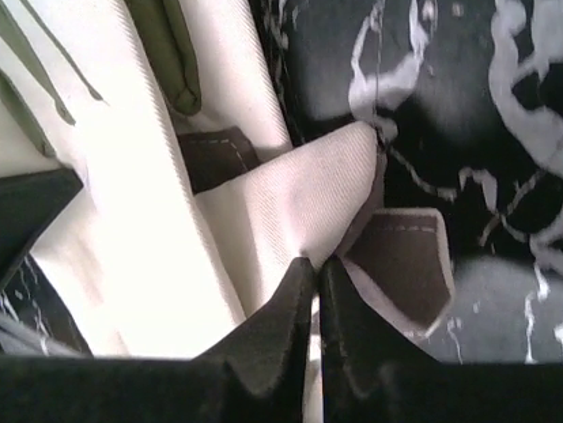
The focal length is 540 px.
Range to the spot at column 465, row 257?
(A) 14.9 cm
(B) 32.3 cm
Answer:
(A) 14.9 cm
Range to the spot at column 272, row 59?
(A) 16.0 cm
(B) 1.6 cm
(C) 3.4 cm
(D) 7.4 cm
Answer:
(A) 16.0 cm
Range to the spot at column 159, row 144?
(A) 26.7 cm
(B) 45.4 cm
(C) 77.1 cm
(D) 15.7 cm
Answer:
(D) 15.7 cm
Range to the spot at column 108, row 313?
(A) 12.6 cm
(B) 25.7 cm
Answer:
(B) 25.7 cm
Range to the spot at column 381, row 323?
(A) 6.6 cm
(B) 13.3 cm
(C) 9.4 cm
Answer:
(C) 9.4 cm
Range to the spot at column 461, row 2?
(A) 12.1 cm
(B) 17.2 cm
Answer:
(A) 12.1 cm
